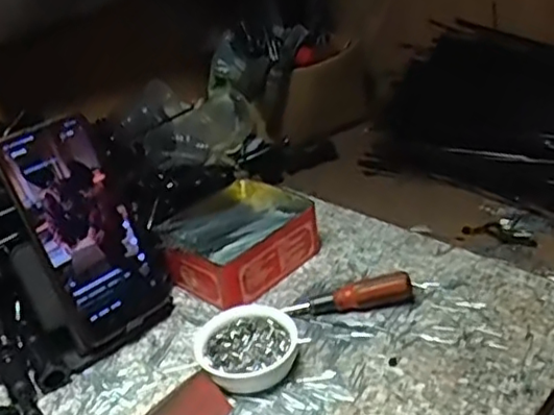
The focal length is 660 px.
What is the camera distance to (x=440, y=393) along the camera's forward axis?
0.444 metres

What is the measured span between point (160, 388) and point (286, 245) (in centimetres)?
16.3

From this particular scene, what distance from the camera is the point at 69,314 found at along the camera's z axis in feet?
1.644

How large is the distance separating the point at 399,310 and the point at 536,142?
27.4 centimetres

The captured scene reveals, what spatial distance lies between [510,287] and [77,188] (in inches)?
13.85

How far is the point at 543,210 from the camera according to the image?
658 mm

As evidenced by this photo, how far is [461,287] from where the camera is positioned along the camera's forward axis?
53.9 cm

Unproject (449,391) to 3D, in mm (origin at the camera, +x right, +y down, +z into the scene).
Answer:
(117, 125, 446)

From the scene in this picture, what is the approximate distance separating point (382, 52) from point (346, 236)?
0.640 metres

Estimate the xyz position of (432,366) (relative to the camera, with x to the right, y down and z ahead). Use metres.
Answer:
(0.110, 0.113, 0.466)

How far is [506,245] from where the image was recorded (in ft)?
2.054

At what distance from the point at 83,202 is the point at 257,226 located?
0.163 meters

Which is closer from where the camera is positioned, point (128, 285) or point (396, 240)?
point (128, 285)

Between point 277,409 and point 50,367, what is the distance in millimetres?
172

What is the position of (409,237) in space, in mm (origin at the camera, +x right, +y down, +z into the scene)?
(122, 27, 604)

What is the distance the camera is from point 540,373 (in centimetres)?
44.7

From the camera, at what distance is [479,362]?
46.5 centimetres

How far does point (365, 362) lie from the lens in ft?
1.565

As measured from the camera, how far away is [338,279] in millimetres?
570

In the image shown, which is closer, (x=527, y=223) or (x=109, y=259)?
(x=109, y=259)

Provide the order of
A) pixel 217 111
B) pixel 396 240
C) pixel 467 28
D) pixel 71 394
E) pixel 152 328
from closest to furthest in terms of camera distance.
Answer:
pixel 71 394
pixel 152 328
pixel 396 240
pixel 467 28
pixel 217 111

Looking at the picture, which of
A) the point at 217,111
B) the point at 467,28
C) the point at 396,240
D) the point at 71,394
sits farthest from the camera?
the point at 217,111
